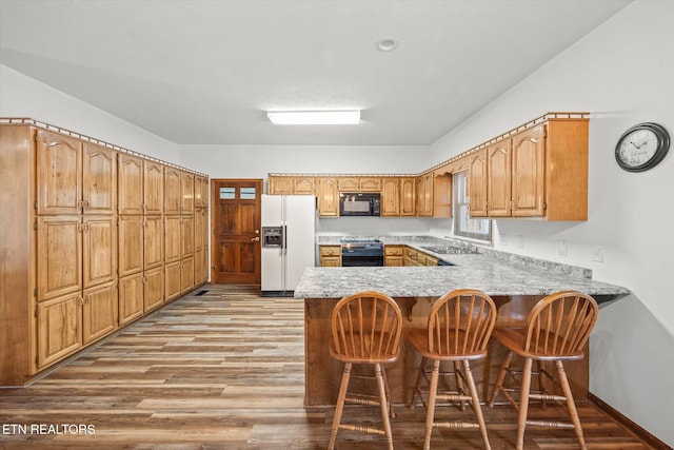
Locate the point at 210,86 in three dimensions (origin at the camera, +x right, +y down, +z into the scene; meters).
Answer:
(-1.35, -1.46, 3.25)

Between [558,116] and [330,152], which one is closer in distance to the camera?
[558,116]

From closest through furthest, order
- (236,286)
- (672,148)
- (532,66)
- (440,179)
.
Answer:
(672,148), (532,66), (440,179), (236,286)

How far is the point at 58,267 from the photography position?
2.70 m

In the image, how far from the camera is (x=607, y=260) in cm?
216

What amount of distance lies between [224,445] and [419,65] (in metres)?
3.27

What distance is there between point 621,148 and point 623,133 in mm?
99

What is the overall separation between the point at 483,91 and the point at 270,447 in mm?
3769

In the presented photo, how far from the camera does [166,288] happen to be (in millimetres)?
4480

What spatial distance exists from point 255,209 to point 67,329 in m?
3.62

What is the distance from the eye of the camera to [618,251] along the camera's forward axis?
6.79 feet

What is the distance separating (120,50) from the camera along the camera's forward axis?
100 inches

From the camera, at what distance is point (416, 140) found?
5645mm

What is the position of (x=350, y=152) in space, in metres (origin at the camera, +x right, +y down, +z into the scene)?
(0.26, -1.43, 6.04)

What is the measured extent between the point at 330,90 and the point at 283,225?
8.24ft

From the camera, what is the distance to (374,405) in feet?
6.68

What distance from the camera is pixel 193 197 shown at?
532 cm

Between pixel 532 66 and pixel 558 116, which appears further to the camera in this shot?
pixel 532 66

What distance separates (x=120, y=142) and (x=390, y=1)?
14.1 feet

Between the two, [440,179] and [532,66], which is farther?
[440,179]

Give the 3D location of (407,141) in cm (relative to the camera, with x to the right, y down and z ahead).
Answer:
(131, -155, 572)

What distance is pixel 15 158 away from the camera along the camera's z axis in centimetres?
245

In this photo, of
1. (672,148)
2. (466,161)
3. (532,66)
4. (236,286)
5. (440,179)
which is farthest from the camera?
(236,286)
